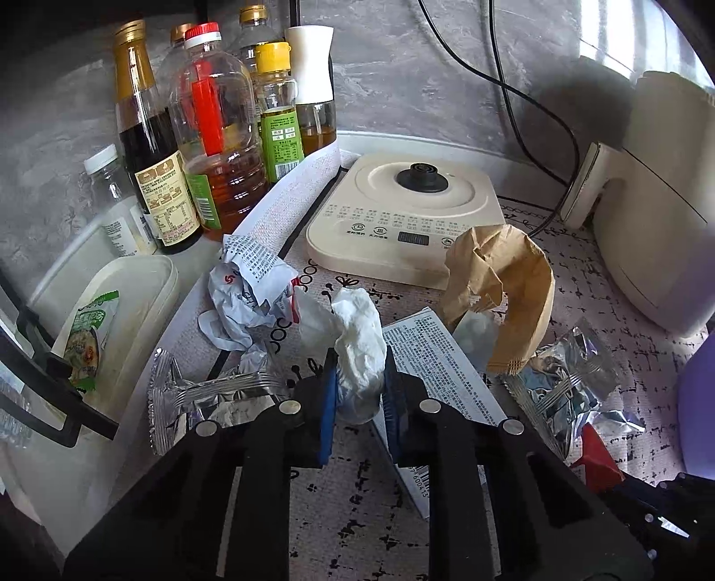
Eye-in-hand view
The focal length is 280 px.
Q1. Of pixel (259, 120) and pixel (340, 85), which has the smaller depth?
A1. Pixel (259, 120) is nearer the lens.

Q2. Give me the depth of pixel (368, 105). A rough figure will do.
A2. I'd estimate 313 mm.

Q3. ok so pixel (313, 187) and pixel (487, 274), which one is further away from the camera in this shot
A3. The more distant is pixel (313, 187).

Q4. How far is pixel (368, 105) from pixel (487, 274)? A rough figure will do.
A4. Estimated: 299 mm.

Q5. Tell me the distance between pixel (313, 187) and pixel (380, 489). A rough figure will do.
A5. That's roughly 294 mm.

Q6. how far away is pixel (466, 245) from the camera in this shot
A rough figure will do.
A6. Close to 144 mm.

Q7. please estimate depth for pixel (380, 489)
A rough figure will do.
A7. 113 mm or so.

